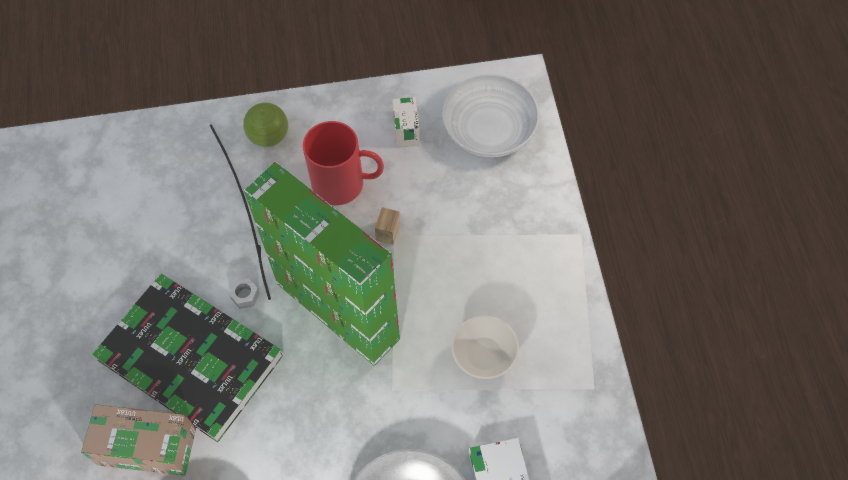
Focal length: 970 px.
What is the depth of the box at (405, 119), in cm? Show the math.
Physical span ≈ 7.9 cm
Endpoints: (404, 98), (408, 146)
Apparent span = √((408 − 404)² + (146 − 98)²) = 48 px
Distance from the camera = focal length × physical span / apparent span = 970 × 7.9 / 48 = 159.6 cm
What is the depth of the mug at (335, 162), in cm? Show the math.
Physical span ≈ 12.2 cm
Endpoints: (306, 134), (361, 188)
Apparent span = √((361 − 306)² + (188 − 134)²) = 77 px
Distance from the camera = focal length × physical span / apparent span = 970 × 12.2 / 77 = 153.7 cm
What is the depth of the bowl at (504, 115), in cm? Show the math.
Physical span ≈ 15.6 cm
Endpoints: (443, 115), (538, 115)
Apparent span = 538 − 443 = 95 px
Distance from the camera = focal length × physical span / apparent span = 970 × 15.6 / 95 = 159.3 cm
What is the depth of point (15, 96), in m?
2.481
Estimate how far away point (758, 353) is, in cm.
213.6
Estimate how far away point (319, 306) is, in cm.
139.6
